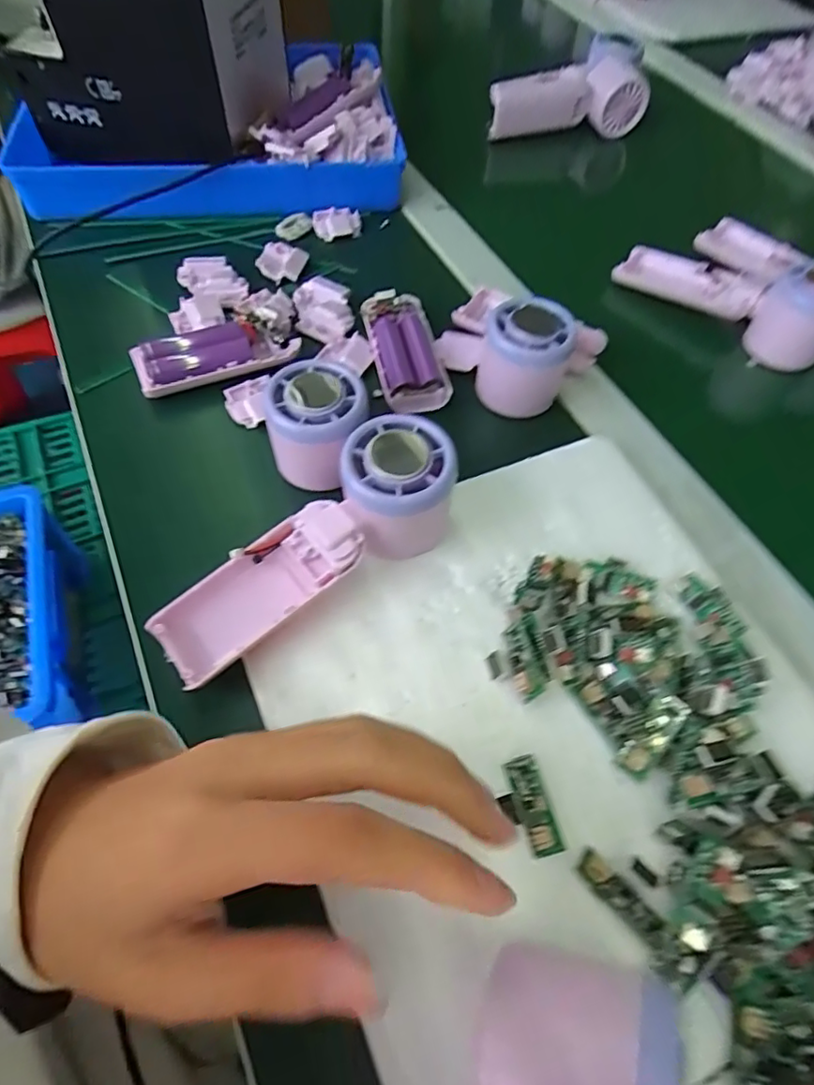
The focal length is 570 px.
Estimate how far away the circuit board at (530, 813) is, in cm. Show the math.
Opposite edges: (510, 760), (543, 858)
True size: about 4.4 cm
Size in pixels = sqrt((543 - 510)^2 + (858 - 760)^2) = 103 px
Distance = focal length * true size / size in pixels = 570 * 4.4 / 103 = 24.3 cm
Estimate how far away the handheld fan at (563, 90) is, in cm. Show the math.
Opposite edges: (489, 89), (650, 87)
True size: about 16.6 cm
Size in pixels = sqrt((650 - 489)^2 + (89 - 87)^2) = 161 px
Distance = focal length * true size / size in pixels = 570 * 16.6 / 161 = 58.8 cm
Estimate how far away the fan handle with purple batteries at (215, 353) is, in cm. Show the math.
Opposite edges: (137, 379), (300, 337)
True size: about 11.2 cm
Size in pixels = sqrt((300 - 137)^2 + (379 - 337)^2) = 168 px
Distance = focal length * true size / size in pixels = 570 * 11.2 / 168 = 38.0 cm
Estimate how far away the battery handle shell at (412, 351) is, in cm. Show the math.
Opposite edges: (384, 291), (425, 413)
True size: about 8.8 cm
Size in pixels = sqrt((425 - 384)^2 + (413 - 291)^2) = 129 px
Distance = focal length * true size / size in pixels = 570 * 8.8 / 129 = 38.9 cm
